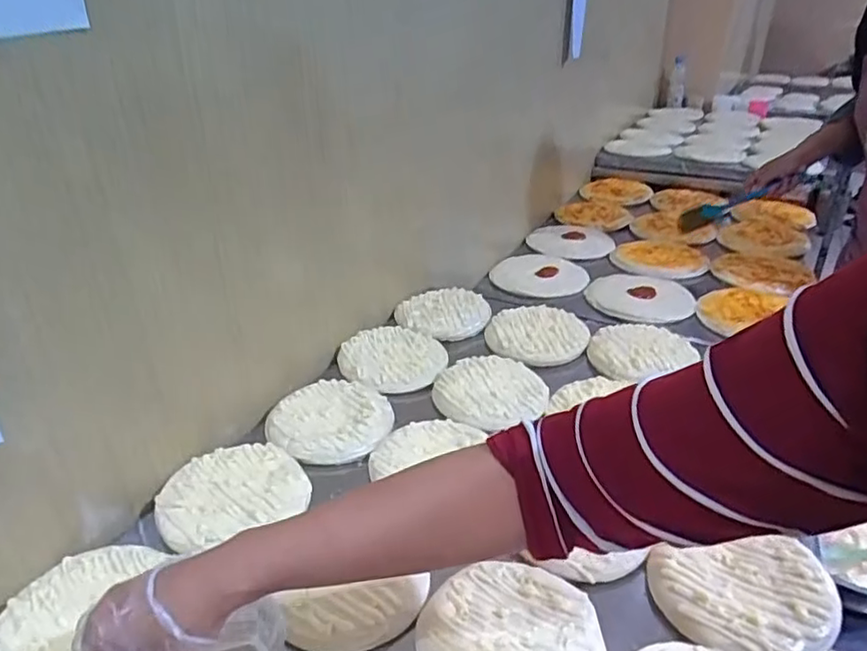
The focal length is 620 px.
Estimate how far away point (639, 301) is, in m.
1.200
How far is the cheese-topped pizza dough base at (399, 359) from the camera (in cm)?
87.0
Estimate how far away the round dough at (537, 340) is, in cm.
92.4
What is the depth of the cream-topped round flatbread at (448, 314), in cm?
96.9
